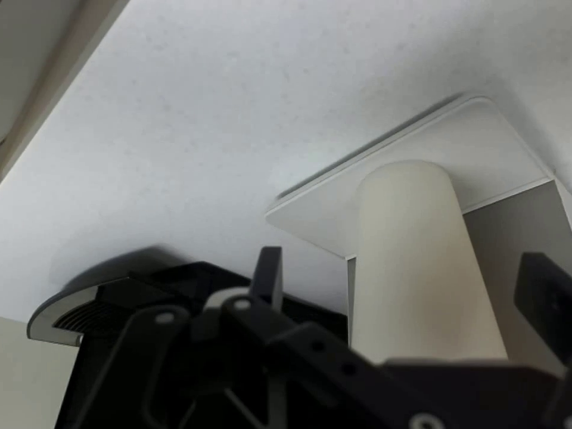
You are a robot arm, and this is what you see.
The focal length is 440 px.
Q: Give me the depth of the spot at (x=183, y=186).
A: 34 cm
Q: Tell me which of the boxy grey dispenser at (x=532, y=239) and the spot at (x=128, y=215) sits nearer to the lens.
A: The boxy grey dispenser at (x=532, y=239)
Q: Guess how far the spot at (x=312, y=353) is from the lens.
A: 9 cm
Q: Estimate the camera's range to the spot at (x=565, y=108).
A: 25 cm
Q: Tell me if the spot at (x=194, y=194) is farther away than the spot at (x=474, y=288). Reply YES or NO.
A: YES
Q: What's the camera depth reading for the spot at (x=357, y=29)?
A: 22 cm
